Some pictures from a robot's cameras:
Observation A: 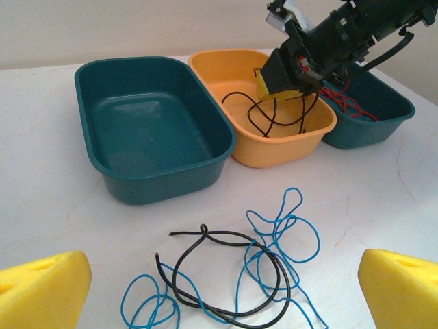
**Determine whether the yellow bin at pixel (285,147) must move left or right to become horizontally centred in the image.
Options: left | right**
left

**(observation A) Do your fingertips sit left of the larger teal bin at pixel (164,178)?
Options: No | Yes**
No

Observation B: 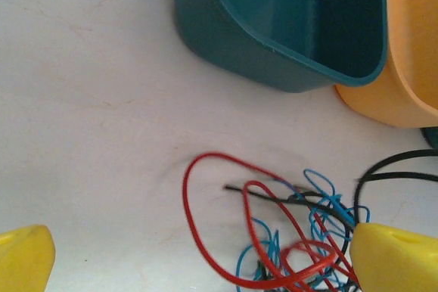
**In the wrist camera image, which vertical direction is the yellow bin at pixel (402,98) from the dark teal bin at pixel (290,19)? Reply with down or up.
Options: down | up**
down

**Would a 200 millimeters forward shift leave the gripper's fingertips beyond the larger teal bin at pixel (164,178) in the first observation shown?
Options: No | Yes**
Yes

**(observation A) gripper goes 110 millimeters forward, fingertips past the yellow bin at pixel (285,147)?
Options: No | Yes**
No

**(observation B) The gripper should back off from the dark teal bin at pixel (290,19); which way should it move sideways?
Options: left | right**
left

